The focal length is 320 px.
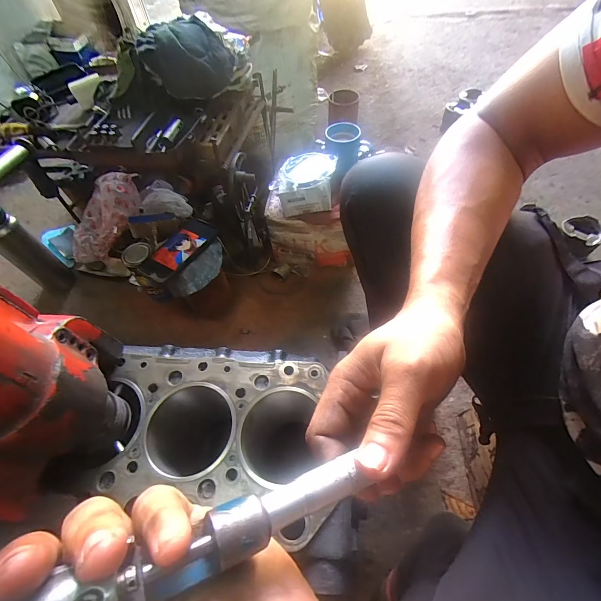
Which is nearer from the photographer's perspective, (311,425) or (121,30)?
(311,425)

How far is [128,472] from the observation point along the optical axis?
33.1 cm

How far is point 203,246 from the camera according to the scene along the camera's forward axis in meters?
0.64

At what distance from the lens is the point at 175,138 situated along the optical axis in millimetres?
557

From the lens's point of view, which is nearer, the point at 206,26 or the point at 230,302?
the point at 206,26

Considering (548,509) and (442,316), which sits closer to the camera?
(442,316)

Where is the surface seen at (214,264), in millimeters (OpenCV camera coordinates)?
(-172, -72, 636)

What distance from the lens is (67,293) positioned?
0.87m

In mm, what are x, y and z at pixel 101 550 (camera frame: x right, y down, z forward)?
(-61, 77, 98)

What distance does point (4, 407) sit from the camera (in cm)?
21.8

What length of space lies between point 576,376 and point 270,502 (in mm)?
304

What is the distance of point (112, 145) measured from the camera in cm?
53.1

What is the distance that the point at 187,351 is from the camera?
41.5 centimetres

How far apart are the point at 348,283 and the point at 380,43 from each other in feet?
4.86

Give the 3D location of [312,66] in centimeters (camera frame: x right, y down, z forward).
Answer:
(3.7, -73.5, 99.9)

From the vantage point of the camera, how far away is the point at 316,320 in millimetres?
772

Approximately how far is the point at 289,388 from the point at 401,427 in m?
0.23

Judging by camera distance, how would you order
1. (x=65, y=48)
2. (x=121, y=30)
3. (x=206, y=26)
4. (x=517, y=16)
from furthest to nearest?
(x=517, y=16) > (x=65, y=48) > (x=121, y=30) > (x=206, y=26)

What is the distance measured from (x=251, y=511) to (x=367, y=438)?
0.210 feet

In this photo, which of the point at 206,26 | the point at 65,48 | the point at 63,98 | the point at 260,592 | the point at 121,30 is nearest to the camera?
the point at 260,592

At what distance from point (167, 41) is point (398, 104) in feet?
3.36

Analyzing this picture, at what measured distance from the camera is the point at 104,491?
32.3 centimetres

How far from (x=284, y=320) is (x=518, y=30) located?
77.18 inches
